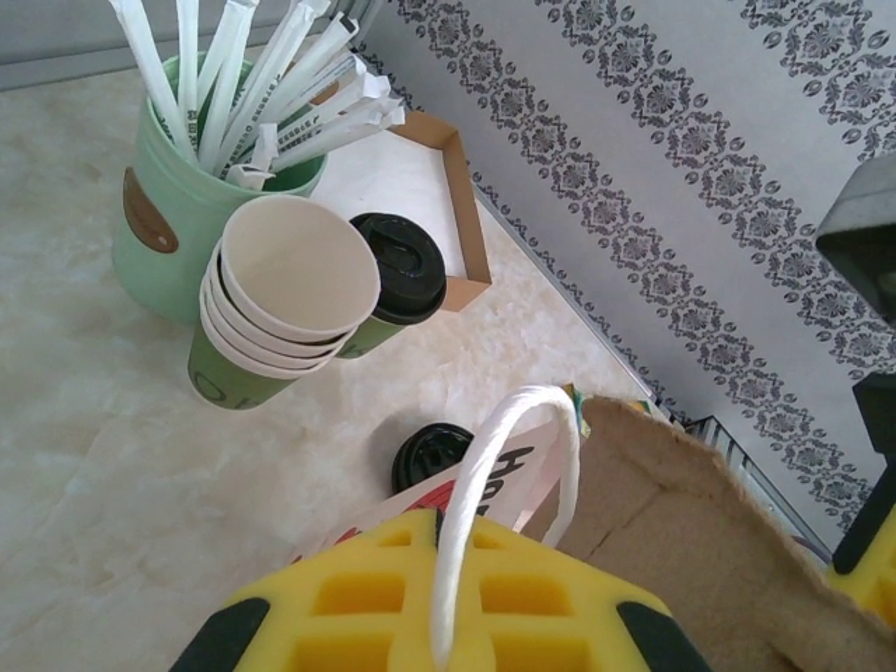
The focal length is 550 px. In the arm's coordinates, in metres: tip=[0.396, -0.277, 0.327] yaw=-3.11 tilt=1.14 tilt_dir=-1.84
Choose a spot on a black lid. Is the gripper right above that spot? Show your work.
Black lid: pixel (409, 258)
Spot straight below the gripper: (143, 654)
Gap right in the image ~ 0.088 m
Gap up in the image ~ 0.246 m
Image right, in the arm's axes = (cos(yaw), sin(yaw)) = (cos(-3.11), sin(-3.11)) = (-1.000, -0.032)
Image up, in the arm's axes = (-sin(yaw), cos(yaw)) = (0.032, -1.000)
Move = gap right * image right + gap up * image up = 0.088 * (-1.000, -0.032) + 0.246 * (0.032, -1.000) = (-0.080, -0.249) m
New position = tip + move = (0.396, -0.277) + (-0.080, -0.249) = (0.316, -0.526) m
Distance to move = sqrt((-0.080)**2 + (-0.249)**2) = 0.262 m
Lined up (within 0.02 m)? 0.262 >= 0.02, so no
